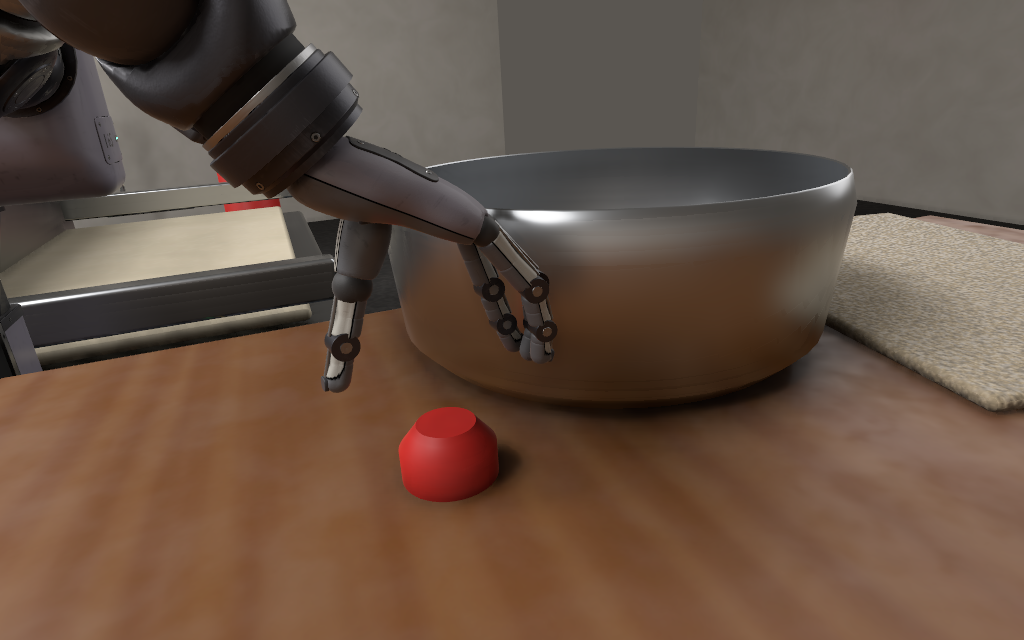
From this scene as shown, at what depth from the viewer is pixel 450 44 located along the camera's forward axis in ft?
18.859

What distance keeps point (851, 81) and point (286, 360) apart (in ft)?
19.854

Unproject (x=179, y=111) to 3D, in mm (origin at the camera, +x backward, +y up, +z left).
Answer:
(-211, 73, 117)

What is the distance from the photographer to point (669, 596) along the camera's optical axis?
0.842 feet

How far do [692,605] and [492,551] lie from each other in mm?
93

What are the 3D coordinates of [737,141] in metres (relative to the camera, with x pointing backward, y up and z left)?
(-6.605, 1.961, -2.478)

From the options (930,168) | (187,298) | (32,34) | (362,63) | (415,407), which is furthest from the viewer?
(362,63)

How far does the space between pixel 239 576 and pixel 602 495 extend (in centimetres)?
18.2

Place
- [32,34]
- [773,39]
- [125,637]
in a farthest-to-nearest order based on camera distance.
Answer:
[773,39] > [32,34] > [125,637]

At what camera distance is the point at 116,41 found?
19.7 cm

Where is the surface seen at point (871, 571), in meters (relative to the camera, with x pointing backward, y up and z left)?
(-0.264, -0.110, -0.158)

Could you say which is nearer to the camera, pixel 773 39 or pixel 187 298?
pixel 187 298

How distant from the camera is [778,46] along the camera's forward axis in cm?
587.5

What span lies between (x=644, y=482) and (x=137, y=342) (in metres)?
1.038

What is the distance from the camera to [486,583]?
10.58 inches

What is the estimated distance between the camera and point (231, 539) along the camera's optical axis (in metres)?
0.305

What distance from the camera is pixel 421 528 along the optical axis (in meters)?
0.305

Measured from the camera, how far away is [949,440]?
35.3cm

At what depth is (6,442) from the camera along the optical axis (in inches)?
16.10

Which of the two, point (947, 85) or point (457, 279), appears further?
point (947, 85)

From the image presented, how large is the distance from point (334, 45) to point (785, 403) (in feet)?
19.187

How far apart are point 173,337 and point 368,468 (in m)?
0.895

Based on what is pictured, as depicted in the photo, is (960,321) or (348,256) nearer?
(348,256)
